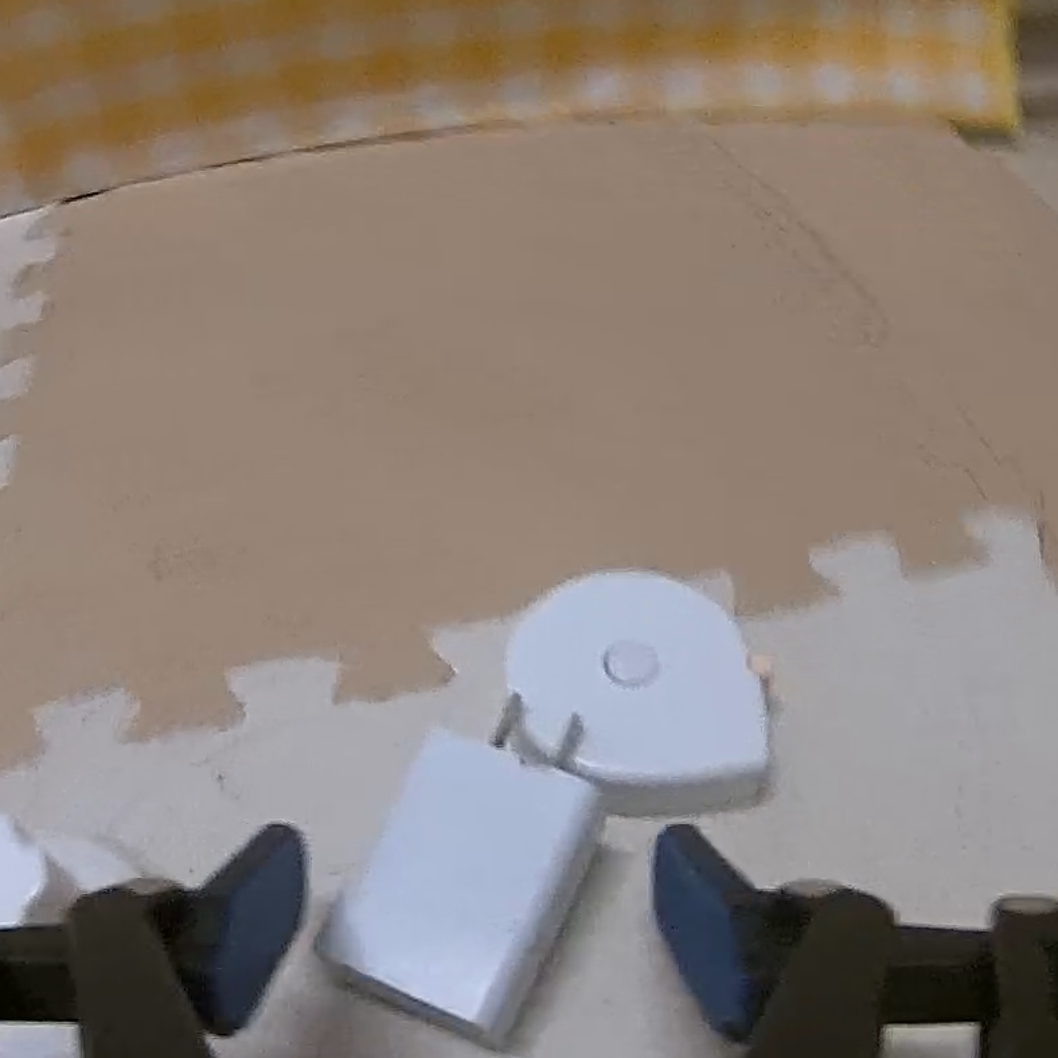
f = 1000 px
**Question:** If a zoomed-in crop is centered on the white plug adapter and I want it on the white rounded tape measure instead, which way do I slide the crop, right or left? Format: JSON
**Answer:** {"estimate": "right"}

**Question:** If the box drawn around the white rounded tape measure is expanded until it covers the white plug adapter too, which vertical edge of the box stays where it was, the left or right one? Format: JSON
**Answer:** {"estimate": "right"}

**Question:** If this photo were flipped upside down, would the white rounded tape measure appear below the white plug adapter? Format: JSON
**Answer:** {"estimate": "yes"}

